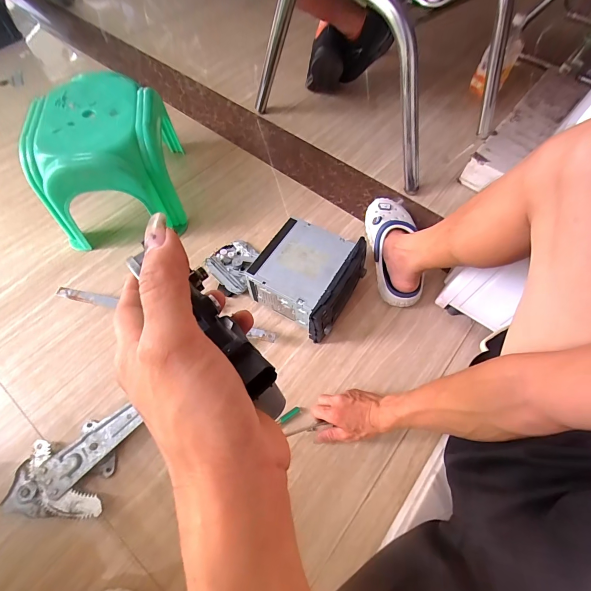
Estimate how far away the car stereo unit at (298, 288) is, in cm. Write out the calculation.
Edge pixels: (363, 237), (301, 325)
Actual size ≈ 22.0 cm
Size in pixels = √((363 - 301)² + (325 - 237)²) = 108 px
Focal length ≈ 330 px
Depth = focal length · actual size / size in pixels = 330 · 22.0 / 108 = 67.2 cm
